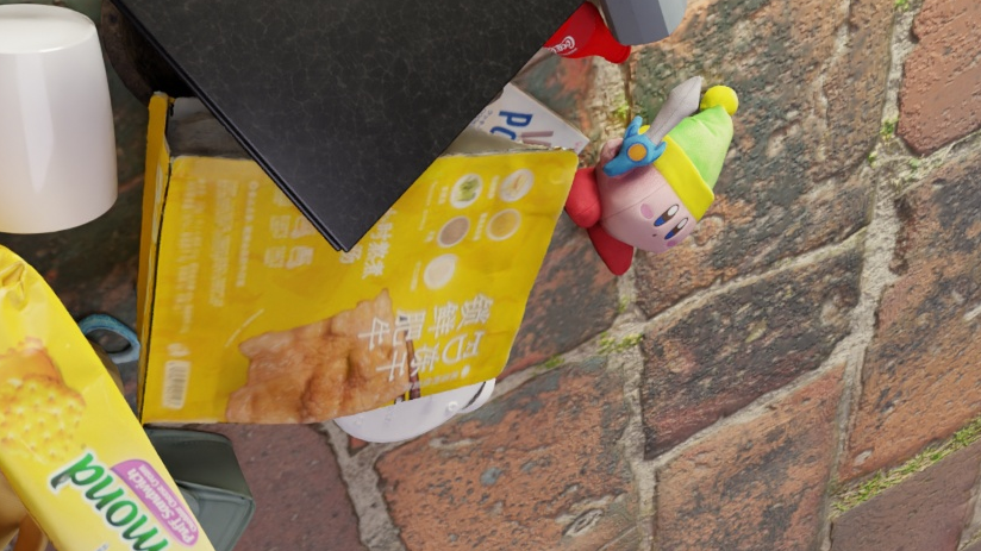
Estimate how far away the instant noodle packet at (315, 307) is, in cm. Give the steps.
Edges: (139, 235), (553, 235)
Actual span ≈ 22.0 cm
Apparent span = 553 - 139 = 414 px
Focal length ≈ 1090 px
Distance from the camera = focal length · actual span / apparent span = 1090 · 22.0 / 414 = 57.9 cm
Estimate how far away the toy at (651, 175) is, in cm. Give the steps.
Edges: (587, 233), (737, 97)
Actual span ≈ 13.8 cm
Apparent span = √((737 - 587)² + (233 - 97)²) = 202 px
Distance from the camera = focal length · actual span / apparent span = 1090 · 13.8 / 202 = 74.5 cm
